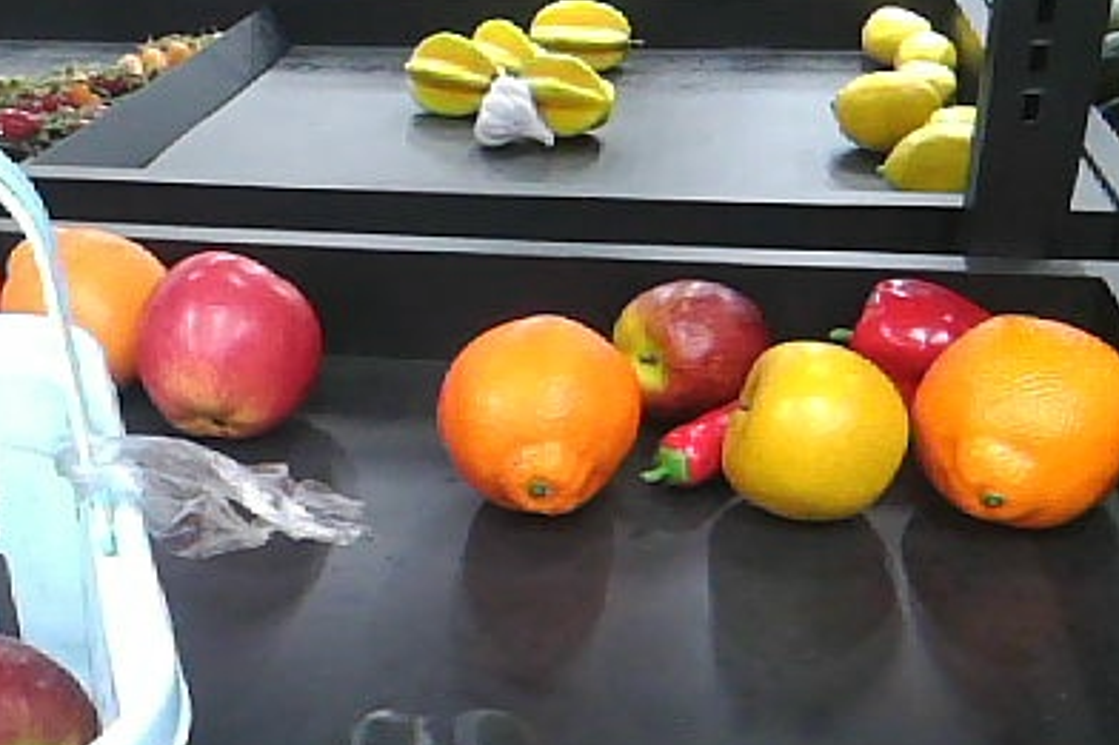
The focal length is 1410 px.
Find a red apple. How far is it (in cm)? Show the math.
Position in the image: (689, 332)
Opposite edges: (668, 283), (721, 400)
Size in the image = sqrt((721 - 668)^2 + (400 - 283)^2) = 128 px
Real size ≈ 6.8 cm
Depth = focal length * real size / size in the image = 1410 * 6.8 / 128 = 74.9 cm
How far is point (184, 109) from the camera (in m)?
1.307
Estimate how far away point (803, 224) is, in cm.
86.8
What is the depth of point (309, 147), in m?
1.245
